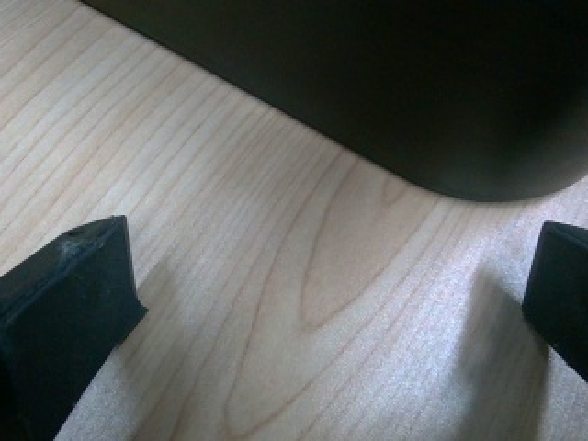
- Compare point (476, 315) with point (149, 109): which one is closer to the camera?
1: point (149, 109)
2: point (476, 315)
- 2
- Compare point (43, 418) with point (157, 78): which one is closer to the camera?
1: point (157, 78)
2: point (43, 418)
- 2
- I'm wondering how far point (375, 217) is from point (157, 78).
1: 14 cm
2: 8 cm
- 2
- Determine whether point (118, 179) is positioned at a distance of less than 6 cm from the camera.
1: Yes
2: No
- 2
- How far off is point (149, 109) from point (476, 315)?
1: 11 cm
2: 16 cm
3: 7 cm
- 1
